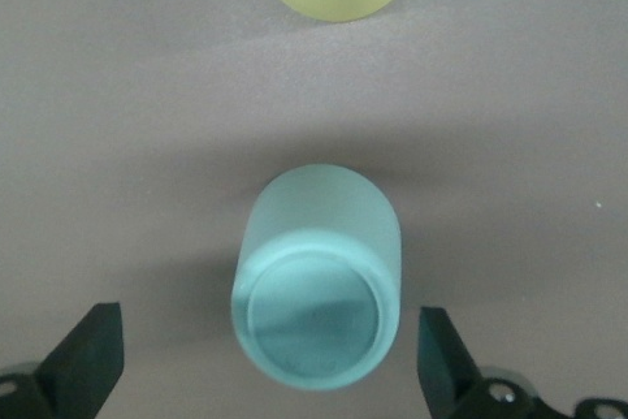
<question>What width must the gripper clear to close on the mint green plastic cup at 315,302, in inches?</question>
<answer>Something like 2.2 inches.</answer>
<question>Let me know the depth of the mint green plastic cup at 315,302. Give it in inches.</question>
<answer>Close to 6.4 inches.</answer>
